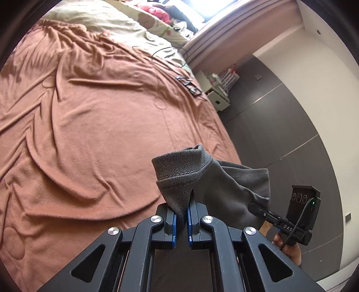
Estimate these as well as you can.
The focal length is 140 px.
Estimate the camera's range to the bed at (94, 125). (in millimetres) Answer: 273 millimetres
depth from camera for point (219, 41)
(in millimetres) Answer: 1108 millimetres
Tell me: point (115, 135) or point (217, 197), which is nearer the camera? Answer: point (217, 197)
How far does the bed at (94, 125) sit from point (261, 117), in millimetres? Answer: 1645 millimetres
